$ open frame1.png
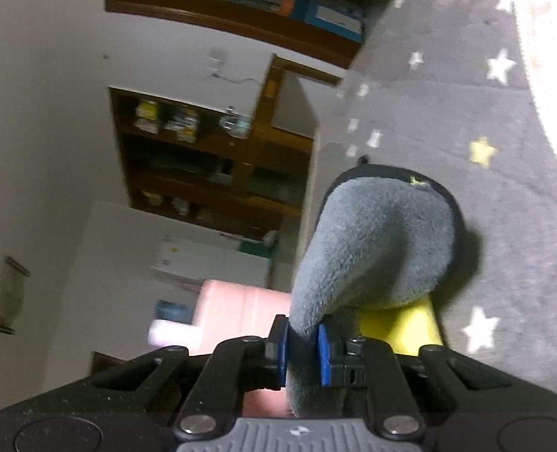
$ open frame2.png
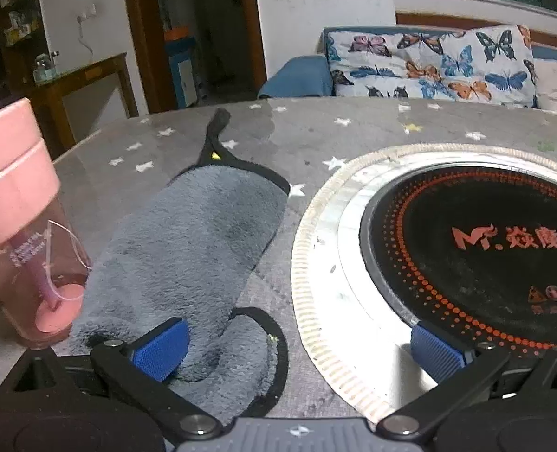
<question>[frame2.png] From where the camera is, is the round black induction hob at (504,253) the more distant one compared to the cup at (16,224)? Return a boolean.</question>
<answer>True</answer>
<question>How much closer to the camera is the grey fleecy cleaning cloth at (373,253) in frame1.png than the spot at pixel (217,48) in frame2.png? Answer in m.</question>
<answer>3.41 metres</answer>
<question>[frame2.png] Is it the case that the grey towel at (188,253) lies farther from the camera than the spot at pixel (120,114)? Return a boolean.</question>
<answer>False</answer>
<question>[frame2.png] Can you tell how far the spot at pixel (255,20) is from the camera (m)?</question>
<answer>1.67 metres</answer>
